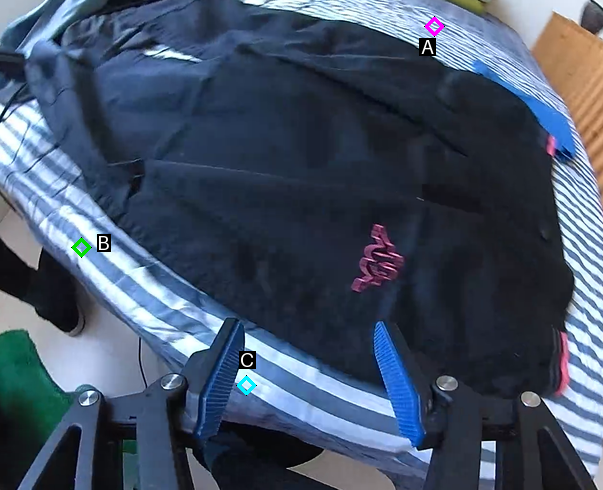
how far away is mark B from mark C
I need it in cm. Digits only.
13.8
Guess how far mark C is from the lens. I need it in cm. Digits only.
13.3
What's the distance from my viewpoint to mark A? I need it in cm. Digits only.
50.1
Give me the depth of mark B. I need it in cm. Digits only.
15.7
